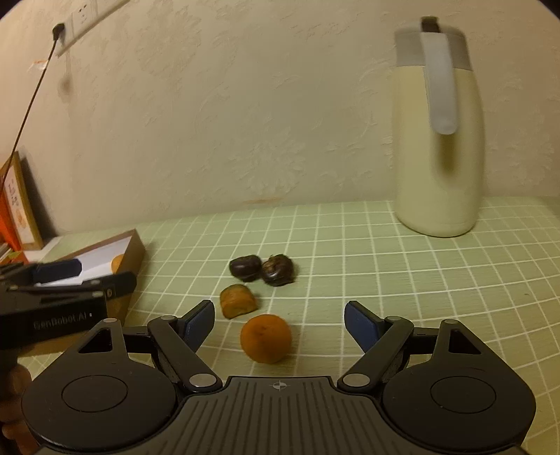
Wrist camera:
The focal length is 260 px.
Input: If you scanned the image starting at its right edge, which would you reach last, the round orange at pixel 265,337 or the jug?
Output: the round orange
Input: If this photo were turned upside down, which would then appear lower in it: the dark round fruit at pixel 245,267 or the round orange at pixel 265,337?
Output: the dark round fruit
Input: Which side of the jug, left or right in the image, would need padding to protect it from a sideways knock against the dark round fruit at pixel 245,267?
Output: left
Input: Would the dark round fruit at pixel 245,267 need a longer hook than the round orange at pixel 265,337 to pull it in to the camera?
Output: yes
